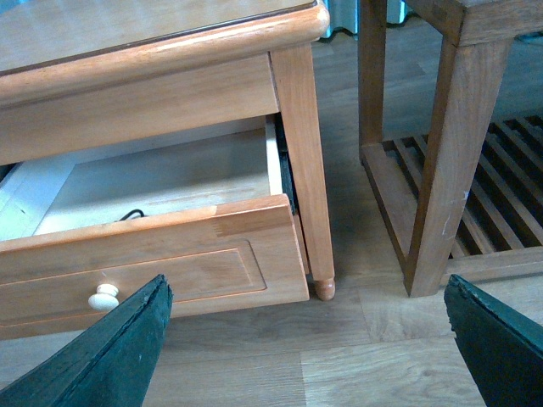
[INFO] required lateral move for the drawer at (152,263): left
[INFO] camera range to the drawer at (152,263): 294 millimetres
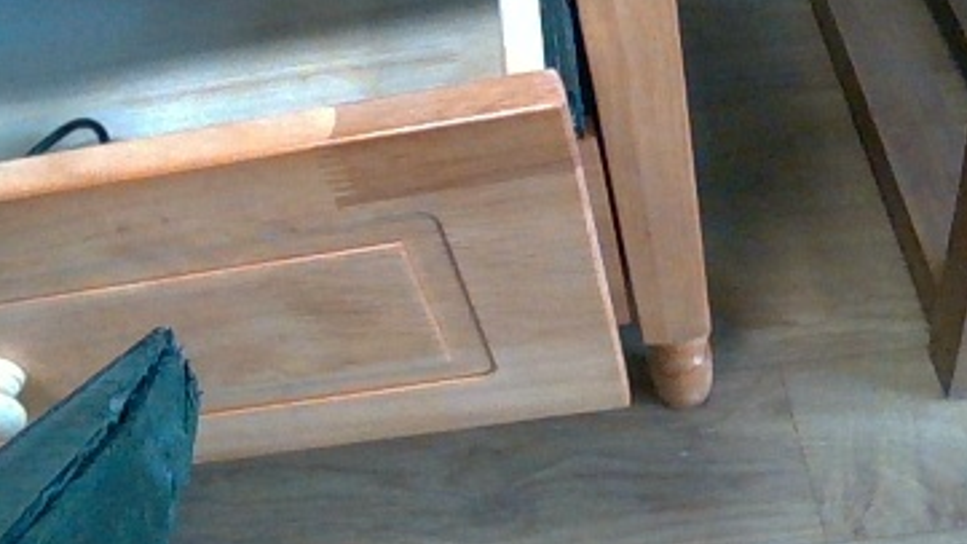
[INFO] required lateral move for the drawer at (137,290): left
[INFO] camera range to the drawer at (137,290): 293 millimetres
